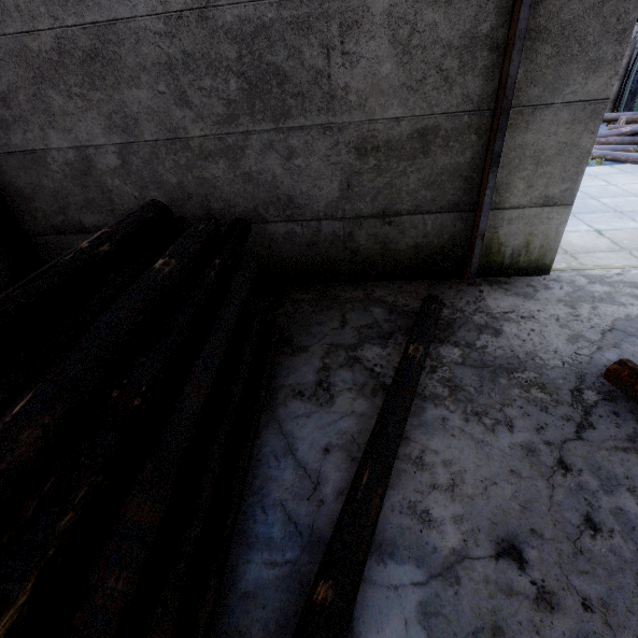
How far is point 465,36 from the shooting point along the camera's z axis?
4085 mm

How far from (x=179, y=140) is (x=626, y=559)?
6.61 metres

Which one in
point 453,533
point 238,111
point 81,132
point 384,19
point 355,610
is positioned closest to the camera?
point 355,610

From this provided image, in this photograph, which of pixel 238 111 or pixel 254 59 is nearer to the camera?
pixel 254 59

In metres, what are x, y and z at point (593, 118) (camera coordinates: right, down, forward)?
(3.55, -2.59, 4.47)

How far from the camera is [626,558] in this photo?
256cm

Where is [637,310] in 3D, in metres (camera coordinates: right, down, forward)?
(4.48, -0.12, 4.87)

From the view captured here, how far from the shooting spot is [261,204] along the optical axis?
546cm

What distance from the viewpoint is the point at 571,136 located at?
4594 millimetres

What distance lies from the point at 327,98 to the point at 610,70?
11.2 feet

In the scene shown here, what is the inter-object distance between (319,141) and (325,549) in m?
4.84

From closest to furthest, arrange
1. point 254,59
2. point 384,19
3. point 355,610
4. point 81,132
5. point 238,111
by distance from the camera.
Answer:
point 355,610 < point 384,19 < point 254,59 < point 238,111 < point 81,132

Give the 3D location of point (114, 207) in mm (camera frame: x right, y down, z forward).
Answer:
(-3380, -1850, 5672)

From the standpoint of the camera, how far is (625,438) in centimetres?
332

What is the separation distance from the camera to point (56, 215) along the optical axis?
5843 mm

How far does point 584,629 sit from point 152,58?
702cm

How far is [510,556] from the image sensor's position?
8.61ft

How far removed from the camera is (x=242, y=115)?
4.75 m

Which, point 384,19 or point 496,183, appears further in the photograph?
point 496,183

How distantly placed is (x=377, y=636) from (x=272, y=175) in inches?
208

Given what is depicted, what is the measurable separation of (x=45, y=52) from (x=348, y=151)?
4169 mm

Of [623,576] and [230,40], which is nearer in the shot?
[623,576]

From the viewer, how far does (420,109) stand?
14.9 ft
